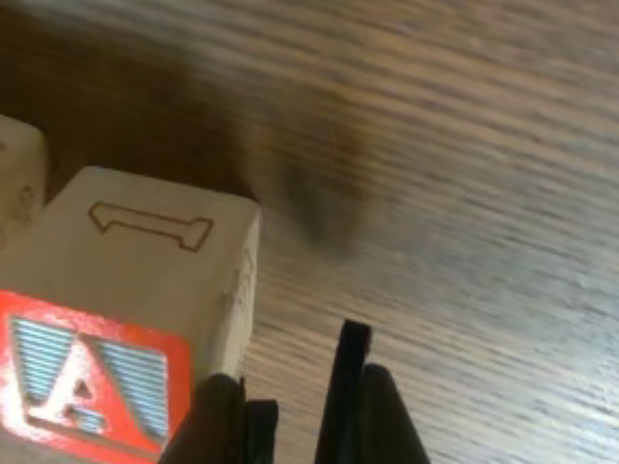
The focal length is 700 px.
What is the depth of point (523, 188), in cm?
9.3
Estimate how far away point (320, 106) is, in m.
0.10
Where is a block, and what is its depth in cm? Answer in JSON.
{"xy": [117, 290], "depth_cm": 9.0}
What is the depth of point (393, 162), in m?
0.10
